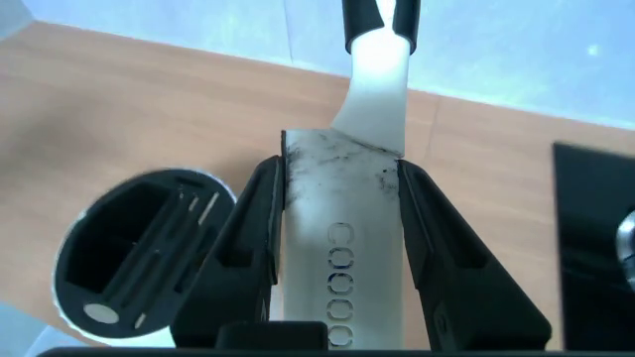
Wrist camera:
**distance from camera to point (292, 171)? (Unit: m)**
0.128 metres

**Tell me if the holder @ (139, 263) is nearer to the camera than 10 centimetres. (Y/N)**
N

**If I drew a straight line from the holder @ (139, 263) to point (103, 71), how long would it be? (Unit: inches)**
28.3 inches

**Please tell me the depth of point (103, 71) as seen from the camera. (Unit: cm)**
78.2 centimetres

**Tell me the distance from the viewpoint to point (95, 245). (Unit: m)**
0.270 metres

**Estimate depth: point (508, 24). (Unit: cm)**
49.6 centimetres

